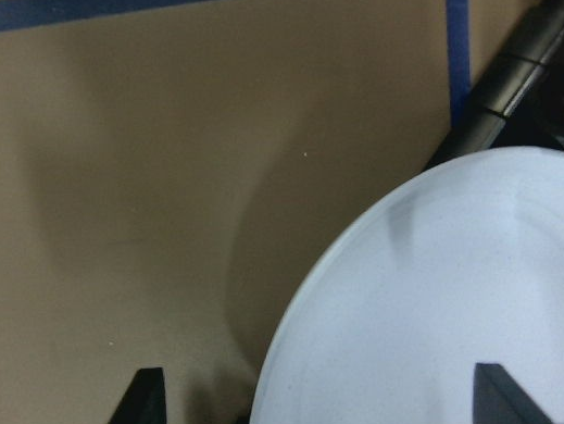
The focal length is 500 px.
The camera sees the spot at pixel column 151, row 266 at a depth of 19.6 cm.
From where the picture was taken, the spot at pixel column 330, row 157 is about 20.1 cm away.
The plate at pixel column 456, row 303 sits 21.0 cm from the camera.
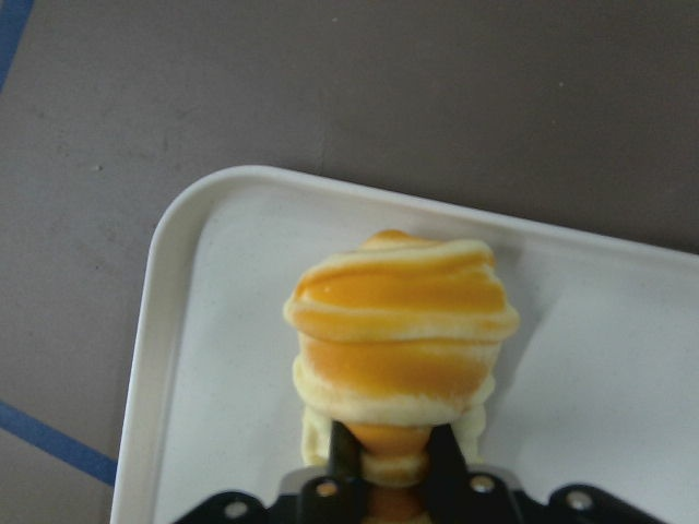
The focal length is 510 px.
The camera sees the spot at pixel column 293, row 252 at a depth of 17.2 cm.
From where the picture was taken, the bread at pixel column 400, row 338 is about 13.2 cm away.
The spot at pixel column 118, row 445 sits 19.3 cm from the camera.
